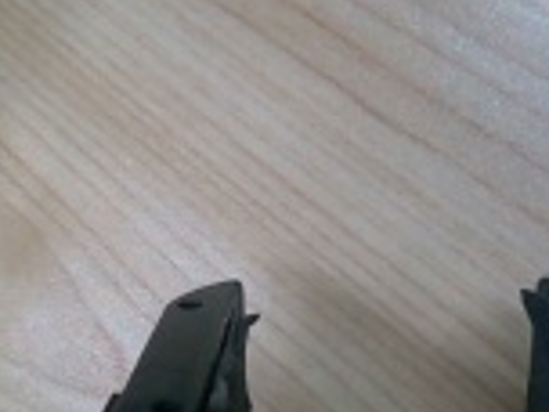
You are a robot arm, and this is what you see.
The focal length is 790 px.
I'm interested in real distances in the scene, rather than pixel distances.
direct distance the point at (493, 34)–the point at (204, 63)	0.043 m
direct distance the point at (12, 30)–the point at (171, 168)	0.034 m
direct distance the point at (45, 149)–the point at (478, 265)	0.069 m
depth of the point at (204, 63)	0.123 m
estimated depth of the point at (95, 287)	0.123 m
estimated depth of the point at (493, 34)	0.116 m
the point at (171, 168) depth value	0.122 m
